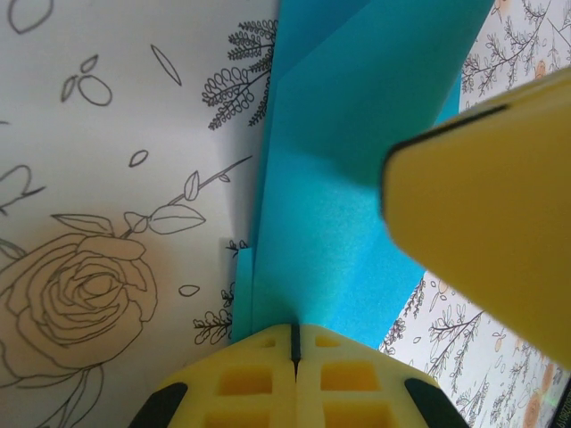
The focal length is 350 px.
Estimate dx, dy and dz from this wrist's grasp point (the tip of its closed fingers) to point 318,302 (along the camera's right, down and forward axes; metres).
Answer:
(0.006, -0.010, 0.001)

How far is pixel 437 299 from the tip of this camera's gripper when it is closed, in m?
0.084

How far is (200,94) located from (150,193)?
0.077 feet

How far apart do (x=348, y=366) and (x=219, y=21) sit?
0.254 feet

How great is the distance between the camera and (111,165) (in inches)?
2.53

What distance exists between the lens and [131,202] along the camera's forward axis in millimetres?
67

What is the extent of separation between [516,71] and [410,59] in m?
0.130

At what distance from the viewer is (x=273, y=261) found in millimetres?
86

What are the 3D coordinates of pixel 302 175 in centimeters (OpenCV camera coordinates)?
(0.4, -1.0, 8.6)

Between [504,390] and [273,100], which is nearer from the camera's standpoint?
[273,100]

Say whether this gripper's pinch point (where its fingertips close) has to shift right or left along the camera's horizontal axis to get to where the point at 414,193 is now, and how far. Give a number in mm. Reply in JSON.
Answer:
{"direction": "right", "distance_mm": 17}

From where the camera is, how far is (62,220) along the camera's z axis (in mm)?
60

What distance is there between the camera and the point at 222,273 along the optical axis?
0.267 feet

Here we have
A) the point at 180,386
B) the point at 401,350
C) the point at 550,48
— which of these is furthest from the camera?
the point at 550,48

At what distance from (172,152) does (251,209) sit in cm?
2.3

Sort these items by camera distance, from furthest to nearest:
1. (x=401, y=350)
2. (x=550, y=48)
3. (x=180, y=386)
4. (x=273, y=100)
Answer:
(x=550, y=48) > (x=401, y=350) > (x=273, y=100) > (x=180, y=386)

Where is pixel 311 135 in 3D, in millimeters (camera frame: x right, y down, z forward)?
(6, -20, 86)

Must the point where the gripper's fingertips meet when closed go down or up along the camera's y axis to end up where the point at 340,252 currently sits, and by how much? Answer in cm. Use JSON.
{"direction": "up", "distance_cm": 2.4}

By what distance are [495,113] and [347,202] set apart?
0.052 meters

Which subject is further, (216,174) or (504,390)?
(504,390)

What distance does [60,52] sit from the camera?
57 mm

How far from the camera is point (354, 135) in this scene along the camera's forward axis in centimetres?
9.0

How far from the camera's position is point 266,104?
0.084 metres

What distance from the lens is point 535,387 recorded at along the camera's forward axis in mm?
266

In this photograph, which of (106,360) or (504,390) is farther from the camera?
(504,390)

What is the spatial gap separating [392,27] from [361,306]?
8.1cm

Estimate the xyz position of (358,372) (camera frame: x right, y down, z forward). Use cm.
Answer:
(1.4, 3.2, 7.0)
